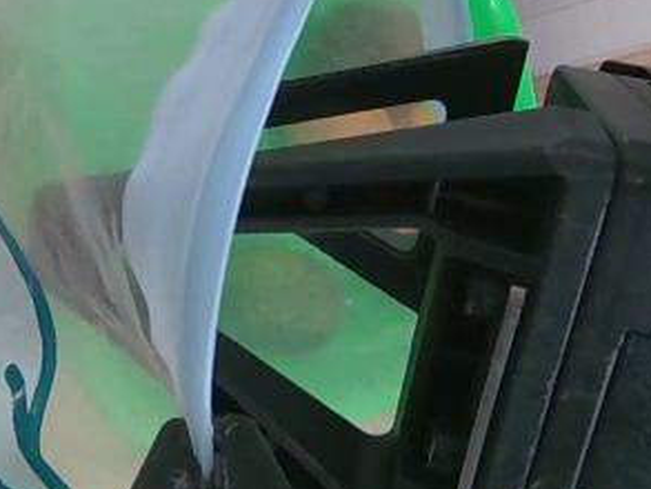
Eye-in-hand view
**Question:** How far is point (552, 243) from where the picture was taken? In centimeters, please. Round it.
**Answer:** Point (552, 243) sits about 11 cm away.

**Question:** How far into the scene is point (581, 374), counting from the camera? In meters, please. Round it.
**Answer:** Roughly 0.12 m.

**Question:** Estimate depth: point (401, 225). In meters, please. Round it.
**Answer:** 0.12 m.

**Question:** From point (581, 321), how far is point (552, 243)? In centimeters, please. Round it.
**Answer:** Approximately 1 cm.

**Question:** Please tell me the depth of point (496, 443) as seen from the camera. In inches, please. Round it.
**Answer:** Close to 5 in.

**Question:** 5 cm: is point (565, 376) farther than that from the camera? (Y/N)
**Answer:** Y

